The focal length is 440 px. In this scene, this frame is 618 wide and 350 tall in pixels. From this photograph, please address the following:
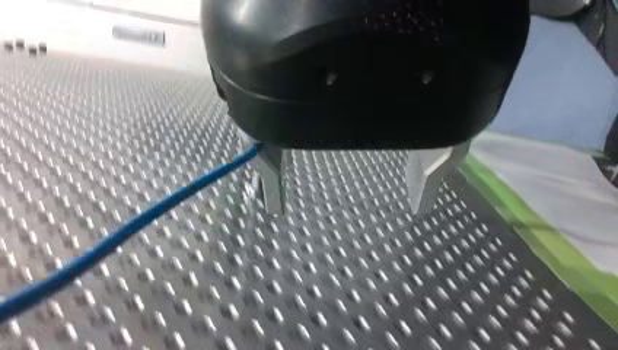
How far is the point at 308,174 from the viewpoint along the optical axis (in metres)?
0.369

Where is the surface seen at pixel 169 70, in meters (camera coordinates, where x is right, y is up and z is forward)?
(-0.211, 0.173, 0.651)

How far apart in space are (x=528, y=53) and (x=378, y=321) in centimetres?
99.3

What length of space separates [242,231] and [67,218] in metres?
0.094

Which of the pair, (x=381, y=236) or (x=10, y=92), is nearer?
(x=381, y=236)

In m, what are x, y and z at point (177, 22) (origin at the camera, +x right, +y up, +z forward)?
(-0.324, 0.393, 1.052)

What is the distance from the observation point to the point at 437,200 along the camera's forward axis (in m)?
0.368

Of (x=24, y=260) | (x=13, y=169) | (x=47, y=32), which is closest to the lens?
(x=24, y=260)

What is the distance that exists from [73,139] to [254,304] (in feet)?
0.751

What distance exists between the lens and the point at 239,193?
0.310 m

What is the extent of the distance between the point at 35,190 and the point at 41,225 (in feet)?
0.138

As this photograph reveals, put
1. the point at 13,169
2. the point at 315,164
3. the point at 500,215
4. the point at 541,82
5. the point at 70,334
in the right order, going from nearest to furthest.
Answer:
the point at 70,334
the point at 13,169
the point at 500,215
the point at 315,164
the point at 541,82

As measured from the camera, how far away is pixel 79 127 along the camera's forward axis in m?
0.368

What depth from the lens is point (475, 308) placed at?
234 mm

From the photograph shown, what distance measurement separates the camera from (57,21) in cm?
102.0

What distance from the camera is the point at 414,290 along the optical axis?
9.35 inches

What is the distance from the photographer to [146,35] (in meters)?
1.054

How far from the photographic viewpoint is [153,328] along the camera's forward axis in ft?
0.586

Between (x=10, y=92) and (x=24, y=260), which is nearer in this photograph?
(x=24, y=260)

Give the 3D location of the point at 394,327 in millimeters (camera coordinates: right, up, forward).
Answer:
(37, -65, 207)

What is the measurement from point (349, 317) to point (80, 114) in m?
0.322

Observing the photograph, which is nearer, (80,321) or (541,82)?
(80,321)

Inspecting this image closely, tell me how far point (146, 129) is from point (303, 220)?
19.4 cm
